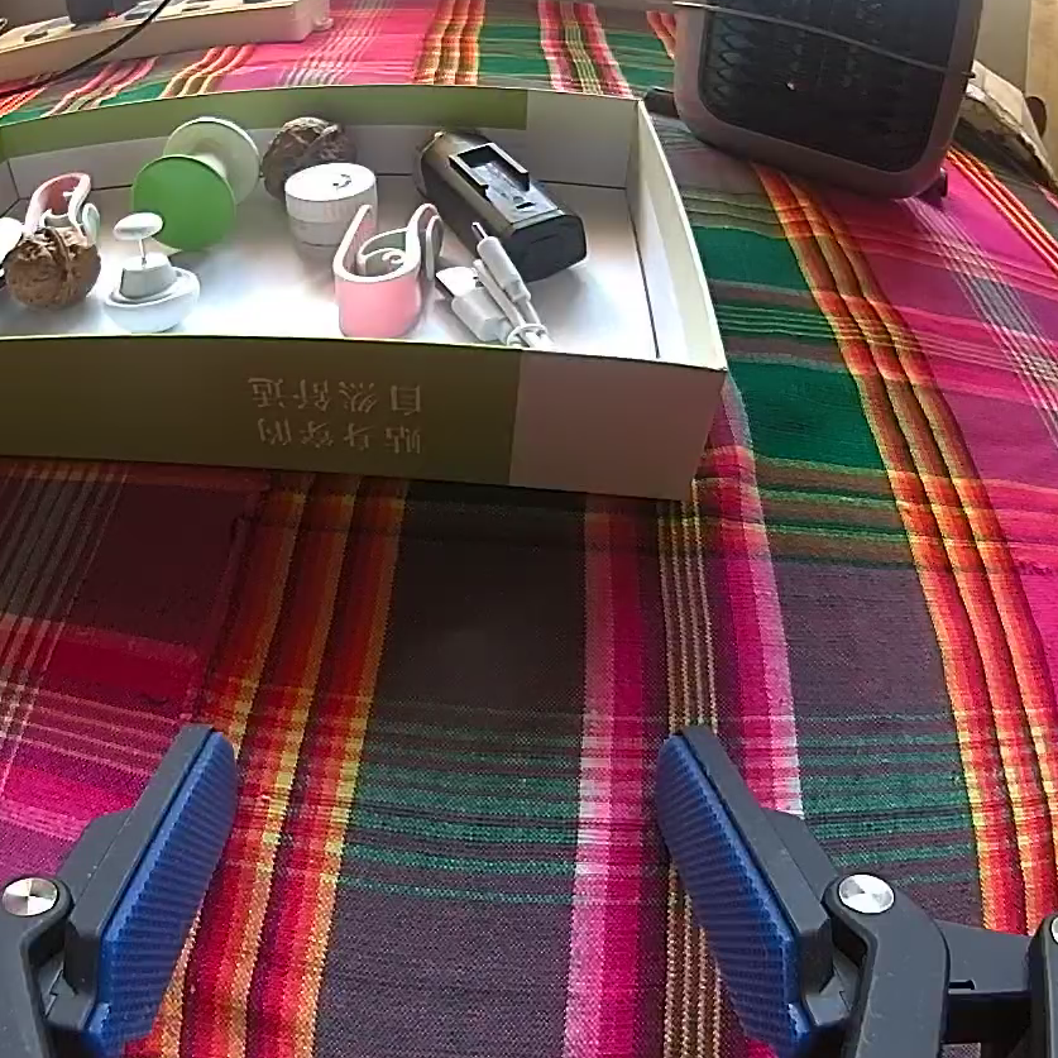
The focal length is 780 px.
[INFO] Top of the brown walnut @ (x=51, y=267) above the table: 26 millimeters
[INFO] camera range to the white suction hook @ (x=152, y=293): 182 millimeters
